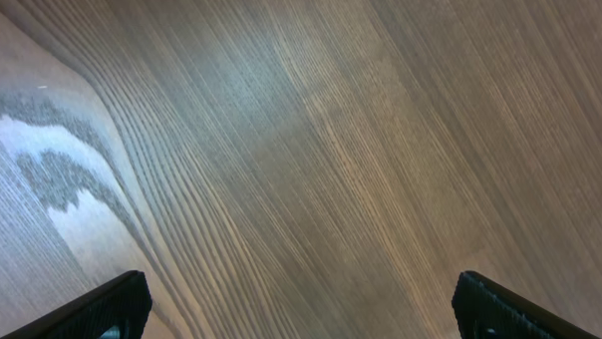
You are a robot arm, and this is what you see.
Not the pixel distance, the real one: how far is the spot at pixel (280,317) from the spot at pixel (518,41), in cm? No need to be exact. Digits only.
Answer:
38
Please report the distance between the lens and the spot at pixel (518,41). (Unit: cm) No need to be exact. Digits only.
Answer:
34
What distance is the spot at pixel (280,317) from the camera at, in cm? No need to be exact. Digits only.
Answer:
33
Not the pixel distance, the real one: how far is the spot at pixel (90,87) from the spot at pixel (437,223), in cm? No need to be exact. Digits only.
Answer:
37
What depth would a depth sensor at the camera report for the spot at pixel (461,56), in cm? No need to be exact. Digits only.
Answer:
34
Please estimate how far the spot at pixel (461,56) lies from the spot at pixel (571,263). (Unit: cm) No need to be exact. Digits only.
Answer:
26
